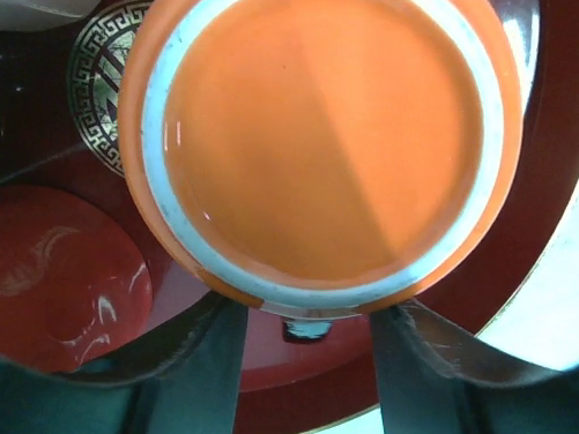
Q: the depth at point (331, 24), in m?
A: 0.087 metres.
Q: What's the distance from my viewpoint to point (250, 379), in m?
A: 0.211 metres.
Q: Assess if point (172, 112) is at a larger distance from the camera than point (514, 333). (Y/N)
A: N.
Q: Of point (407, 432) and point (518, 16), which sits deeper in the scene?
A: Point (518, 16).
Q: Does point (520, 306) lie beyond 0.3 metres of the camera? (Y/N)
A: N.
